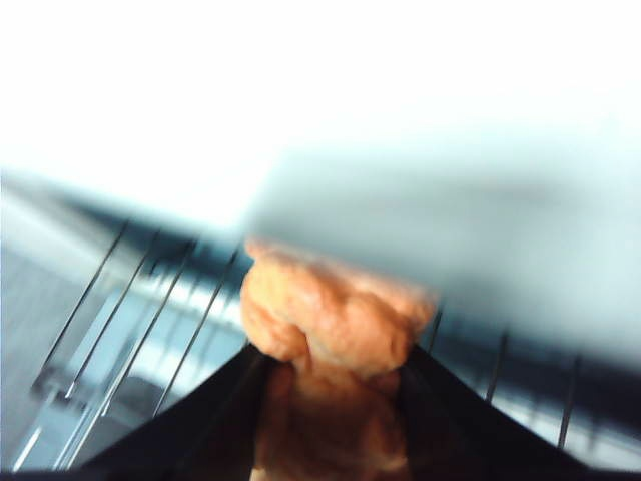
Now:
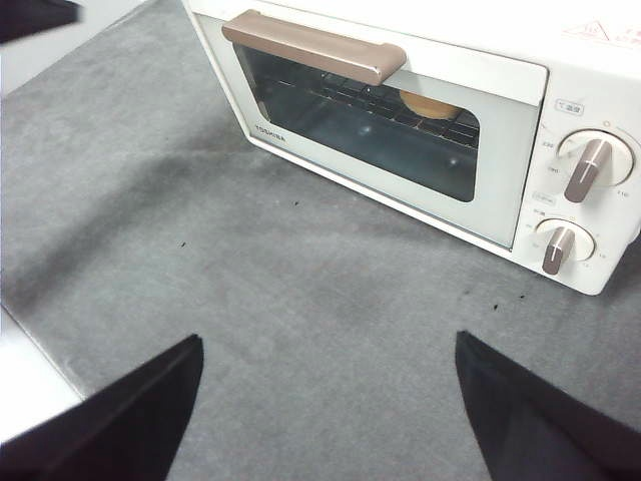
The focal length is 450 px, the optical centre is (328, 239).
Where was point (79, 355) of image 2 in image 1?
out of view
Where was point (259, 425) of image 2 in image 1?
out of view
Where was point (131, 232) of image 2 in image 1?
out of view
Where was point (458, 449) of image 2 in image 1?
out of view
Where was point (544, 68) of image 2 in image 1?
out of view
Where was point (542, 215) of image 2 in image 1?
out of view
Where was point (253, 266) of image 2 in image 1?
out of view
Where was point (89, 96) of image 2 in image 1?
out of view
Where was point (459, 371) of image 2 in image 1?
on the gripper
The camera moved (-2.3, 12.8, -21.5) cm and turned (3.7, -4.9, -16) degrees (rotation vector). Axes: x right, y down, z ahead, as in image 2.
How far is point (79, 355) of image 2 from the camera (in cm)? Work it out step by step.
Match in image 1: out of view, so can't triangulate
Estimated depth ~ 42.4 cm
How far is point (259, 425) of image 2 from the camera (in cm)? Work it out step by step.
Match in image 1: out of view, so can't triangulate
Estimated depth ~ 35.1 cm
